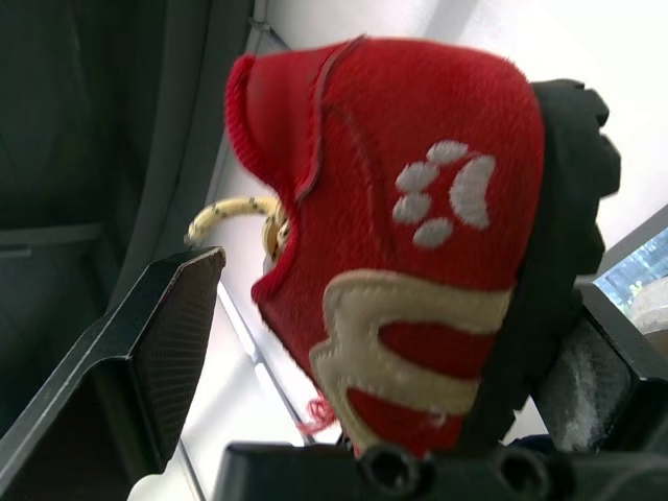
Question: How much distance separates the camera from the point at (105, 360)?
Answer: 6.1cm

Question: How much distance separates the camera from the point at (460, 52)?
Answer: 7.6cm

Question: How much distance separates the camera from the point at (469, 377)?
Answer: 8.0cm

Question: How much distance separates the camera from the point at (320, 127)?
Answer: 7.6cm

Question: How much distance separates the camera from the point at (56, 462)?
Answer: 5.6cm

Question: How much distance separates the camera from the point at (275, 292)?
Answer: 9.0cm

